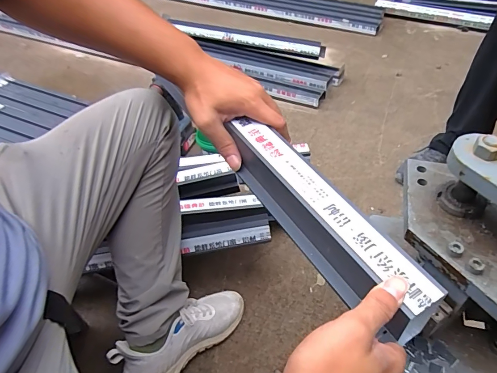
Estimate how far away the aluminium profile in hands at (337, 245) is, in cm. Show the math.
Endpoints: (227, 128), (429, 317)
True size: about 28.6 cm
Size in pixels = sqrt((429 - 227)^2 + (317 - 128)^2) = 277 px
Focal length: about 350 px
Depth = focal length * true size / size in pixels = 350 * 28.6 / 277 = 36.1 cm
